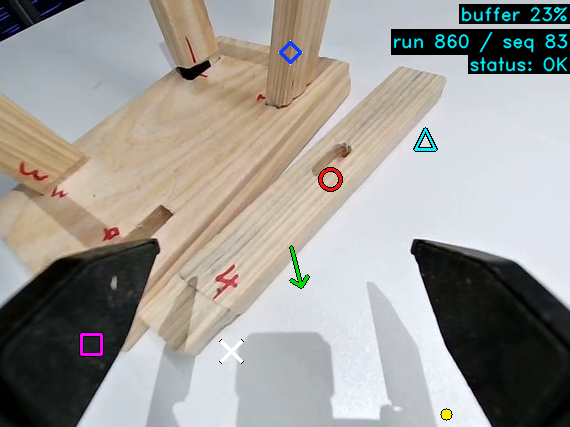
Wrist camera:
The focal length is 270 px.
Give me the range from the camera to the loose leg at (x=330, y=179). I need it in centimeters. 15.9 cm
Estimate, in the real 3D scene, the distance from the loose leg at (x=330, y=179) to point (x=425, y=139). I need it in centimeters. 8.1 cm
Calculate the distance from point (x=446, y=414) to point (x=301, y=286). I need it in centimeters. 8.1 cm
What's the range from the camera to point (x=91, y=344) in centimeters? 6.6 cm
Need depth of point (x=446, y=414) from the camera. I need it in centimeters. 11.1 cm
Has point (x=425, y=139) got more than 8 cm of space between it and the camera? Yep
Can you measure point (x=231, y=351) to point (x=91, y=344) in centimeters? 7.7 cm
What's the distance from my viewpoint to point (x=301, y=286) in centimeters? 14.6 cm
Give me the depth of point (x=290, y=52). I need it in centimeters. 16.8 cm
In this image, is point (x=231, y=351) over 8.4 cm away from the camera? Yep
